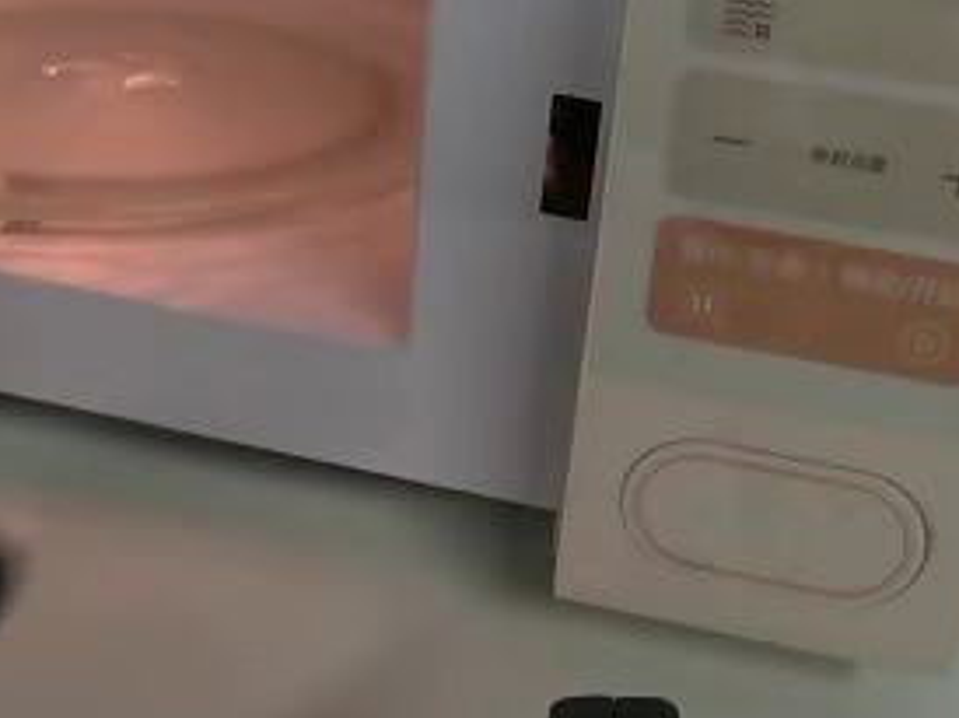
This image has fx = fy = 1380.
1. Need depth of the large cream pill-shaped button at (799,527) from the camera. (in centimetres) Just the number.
26.2
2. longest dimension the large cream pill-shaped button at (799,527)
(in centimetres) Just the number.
5.8
